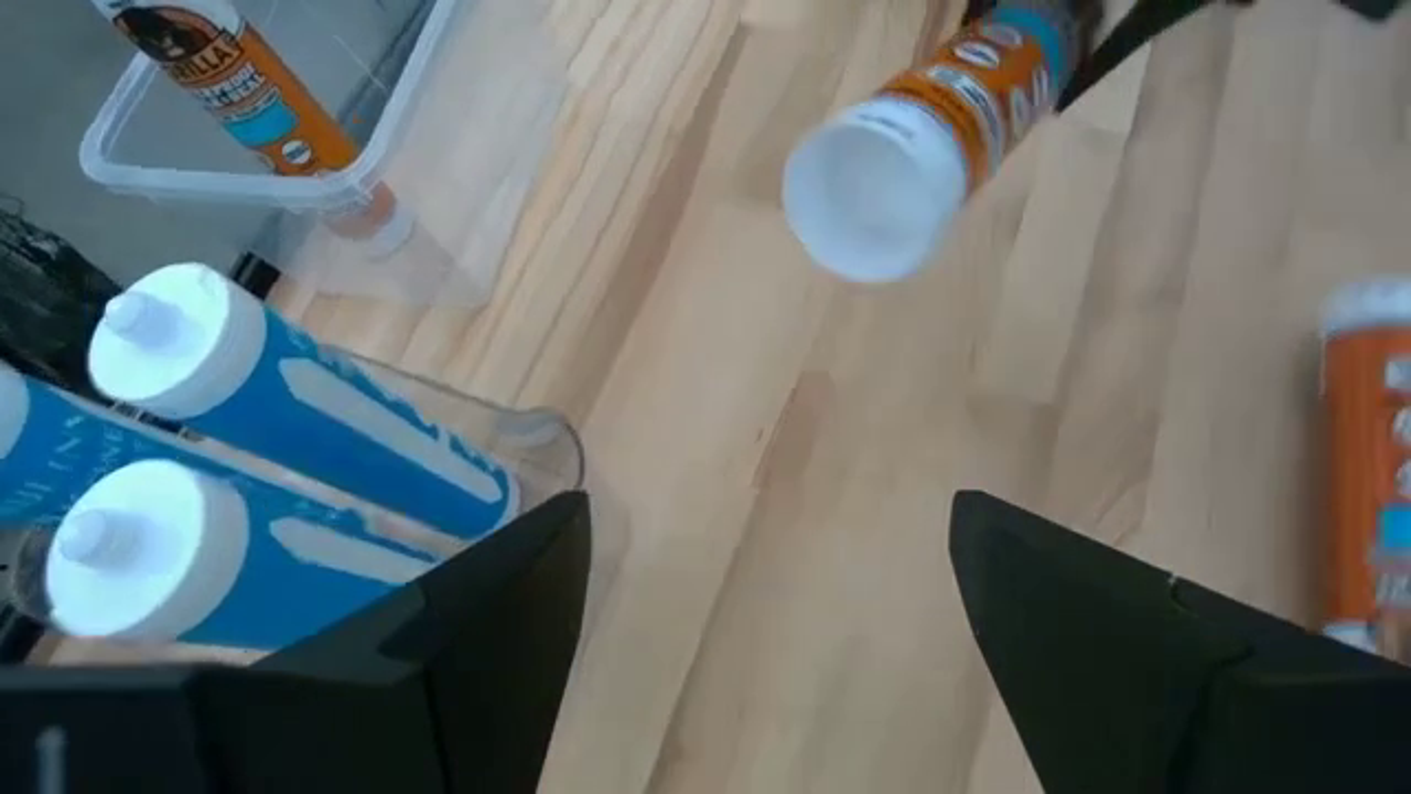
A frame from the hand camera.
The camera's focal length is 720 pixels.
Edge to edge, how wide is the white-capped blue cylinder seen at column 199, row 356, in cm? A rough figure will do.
roughly 4 cm
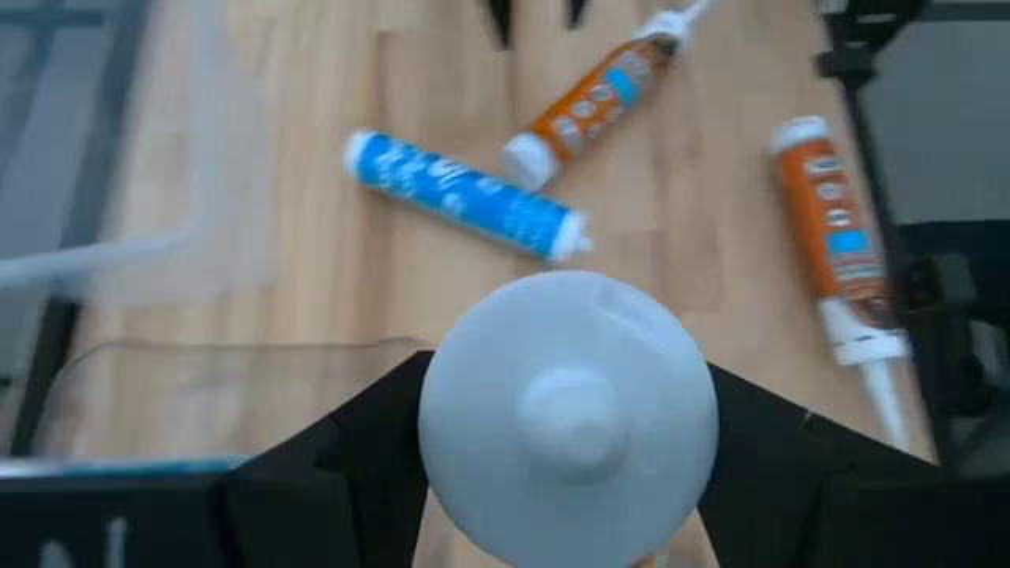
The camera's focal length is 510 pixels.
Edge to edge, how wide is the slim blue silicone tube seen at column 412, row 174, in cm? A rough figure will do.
roughly 5 cm
